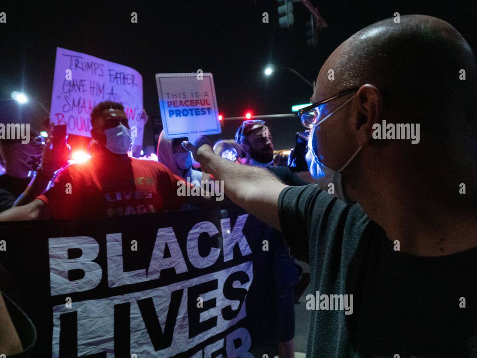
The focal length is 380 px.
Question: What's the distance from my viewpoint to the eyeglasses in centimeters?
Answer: 56.1

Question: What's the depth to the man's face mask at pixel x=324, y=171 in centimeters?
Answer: 57.5

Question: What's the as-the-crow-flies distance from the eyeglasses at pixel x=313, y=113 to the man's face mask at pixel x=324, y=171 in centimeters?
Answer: 8.7

